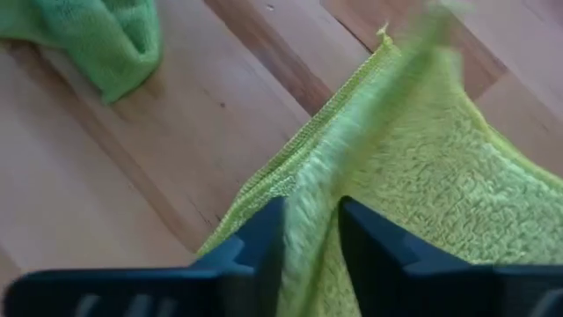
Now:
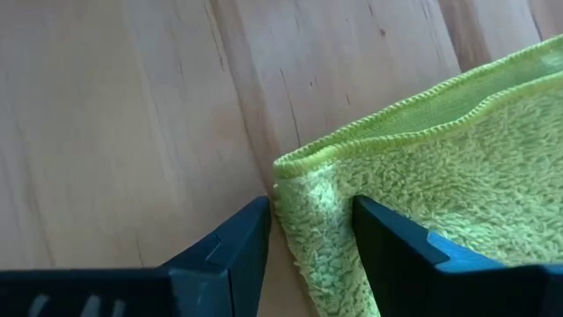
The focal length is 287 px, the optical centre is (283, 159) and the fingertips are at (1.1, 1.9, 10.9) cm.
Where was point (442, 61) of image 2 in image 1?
[287, 108]
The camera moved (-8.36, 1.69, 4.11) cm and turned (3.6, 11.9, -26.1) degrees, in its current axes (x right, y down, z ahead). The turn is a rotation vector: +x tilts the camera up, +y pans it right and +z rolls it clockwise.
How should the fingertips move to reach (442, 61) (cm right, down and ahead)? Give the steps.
Match in image 1: (287, 108)
Lens distortion: small
Without the rotation = (287, 108) rotated by (-3.6, -11.9, 26.1) degrees = (247, 119)
Disparity in x = 247 - 442 = -195 px
Pixels from centre = 247 - 283 = -36 px
Depth = (focal length * move right - pixels from centre * move ahead) / disparity = (287 * (-8.36) - (-36) * 4.11) / (-195) = (-2399.32 - (-147.96)) / (-195) = -2251.36 / (-195) = 11.5 cm
Right of the camera = (x - centre x) * depth / focal length = (442 - 283) * 11.5 / 287 = 6.4 cm
Down from the camera = (y - centre y) * depth / focal length = (61 - 159) * 11.5 / 287 = -3.9 cm
Offset = (right, down, depth) - fingertips = (6.4, -3.9, 11.5) - (1.1, 1.9, 10.9) = (5.3, -5.8, 0.6) cm
Between the fingers? no
